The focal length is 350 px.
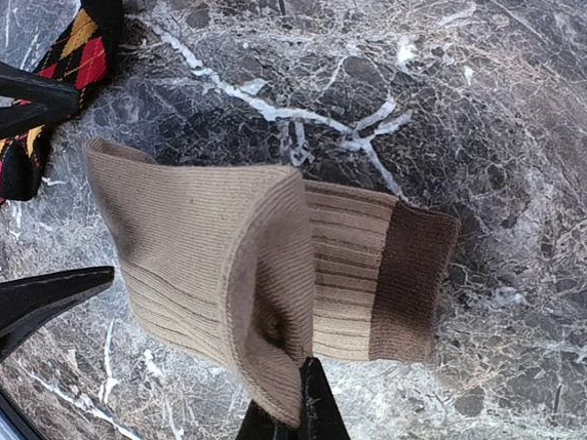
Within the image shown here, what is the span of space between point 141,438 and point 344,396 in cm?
14.9

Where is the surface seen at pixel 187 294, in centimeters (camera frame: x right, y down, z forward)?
(-3.8, 2.7, 12.1)

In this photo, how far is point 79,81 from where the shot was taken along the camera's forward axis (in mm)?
190

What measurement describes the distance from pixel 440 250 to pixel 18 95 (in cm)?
18.9

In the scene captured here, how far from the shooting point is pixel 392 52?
0.478ft

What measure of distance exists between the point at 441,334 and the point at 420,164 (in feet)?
0.253

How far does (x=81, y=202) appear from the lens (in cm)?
19.7

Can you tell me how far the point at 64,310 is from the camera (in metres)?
0.107

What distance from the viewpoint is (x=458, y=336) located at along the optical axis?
142mm

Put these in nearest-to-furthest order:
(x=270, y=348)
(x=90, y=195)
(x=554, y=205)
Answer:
(x=270, y=348), (x=554, y=205), (x=90, y=195)

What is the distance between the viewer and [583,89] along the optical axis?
121mm

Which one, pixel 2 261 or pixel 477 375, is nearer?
pixel 477 375

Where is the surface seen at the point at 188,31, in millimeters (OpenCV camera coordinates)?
(-59, -106, 173)

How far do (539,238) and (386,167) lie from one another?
78 millimetres

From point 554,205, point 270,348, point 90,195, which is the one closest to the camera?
point 270,348

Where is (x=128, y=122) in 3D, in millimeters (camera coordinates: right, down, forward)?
(-96, -57, 185)

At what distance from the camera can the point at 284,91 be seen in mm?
160

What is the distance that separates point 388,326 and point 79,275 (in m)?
0.125

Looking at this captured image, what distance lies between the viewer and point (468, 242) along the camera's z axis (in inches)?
5.53

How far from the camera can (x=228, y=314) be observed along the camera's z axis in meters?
0.084

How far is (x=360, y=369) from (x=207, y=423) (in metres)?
0.098

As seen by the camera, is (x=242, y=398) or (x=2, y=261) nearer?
(x=242, y=398)

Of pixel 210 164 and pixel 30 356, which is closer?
pixel 210 164
